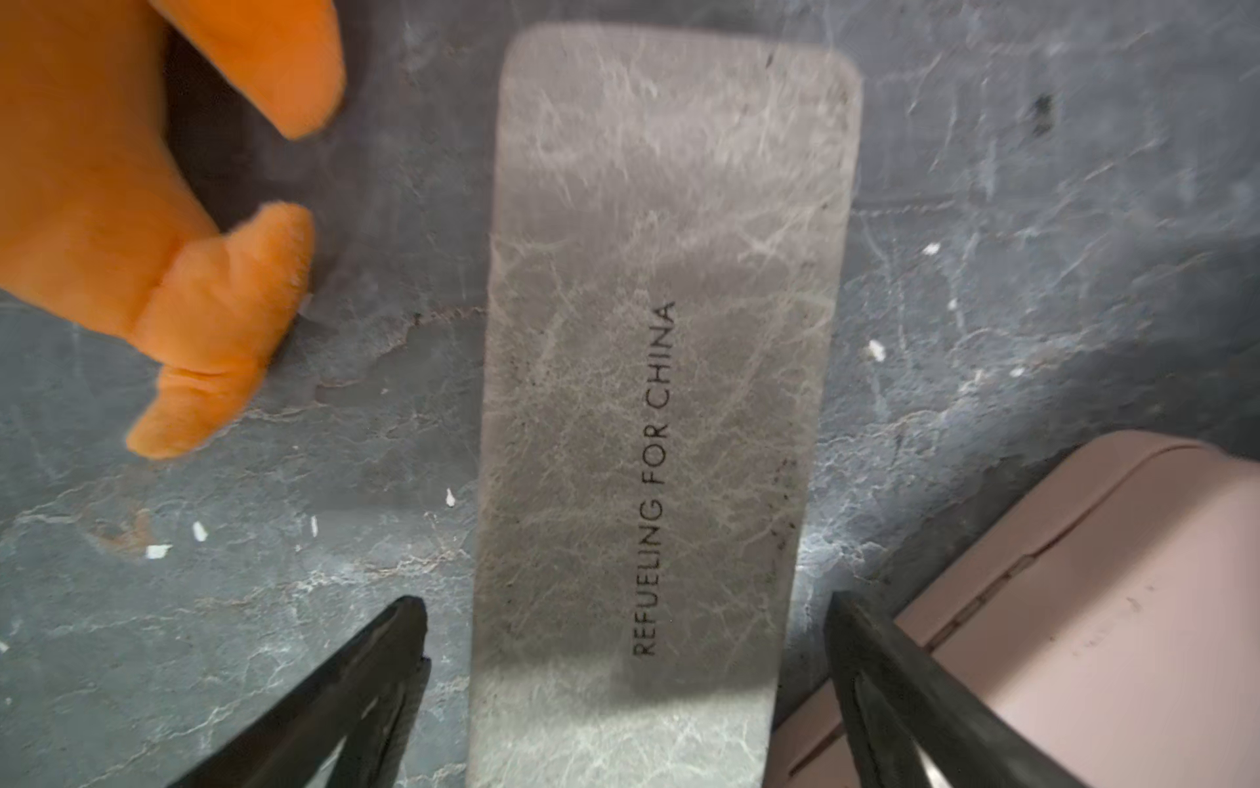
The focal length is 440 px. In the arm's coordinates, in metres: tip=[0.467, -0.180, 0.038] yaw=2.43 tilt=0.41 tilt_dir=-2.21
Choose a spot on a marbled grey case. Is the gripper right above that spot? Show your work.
Marbled grey case: at (655, 273)
Spot straight below the gripper: (628, 626)
Offset right in the picture ~ 0.005 m
Offset up in the picture ~ 0.069 m
Picture right, in the arm's axes = (cos(yaw), sin(yaw)) = (cos(2.43), sin(2.43)) = (-0.757, 0.653)
Picture up, in the arm's axes = (-sin(yaw), cos(yaw)) = (-0.653, -0.757)
Move = offset right * picture right + offset up * picture up = 0.005 * (-0.757, 0.653) + 0.069 * (-0.653, -0.757) = (-0.049, -0.049) m
New position = tip + move = (0.467, -0.180) + (-0.049, -0.049) = (0.418, -0.229) m
Length of the move = sqrt((-0.049)**2 + (-0.049)**2) = 0.069 m
Lined up (within 0.02 m)? 0.069 >= 0.02, so no
